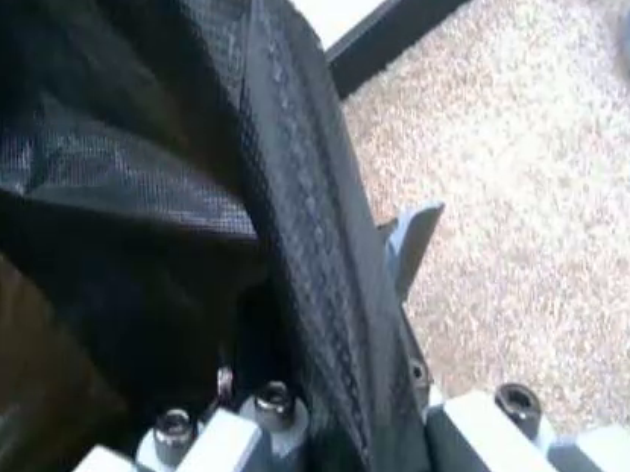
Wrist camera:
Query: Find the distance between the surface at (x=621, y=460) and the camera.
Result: approximately 7.9 cm
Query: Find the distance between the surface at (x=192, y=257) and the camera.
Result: approximately 12.9 cm
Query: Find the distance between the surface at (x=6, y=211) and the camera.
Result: approximately 13.4 cm
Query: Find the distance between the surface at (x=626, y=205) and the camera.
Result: approximately 37.6 cm
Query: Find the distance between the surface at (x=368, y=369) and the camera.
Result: approximately 8.4 cm
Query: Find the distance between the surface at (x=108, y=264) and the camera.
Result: approximately 13.7 cm
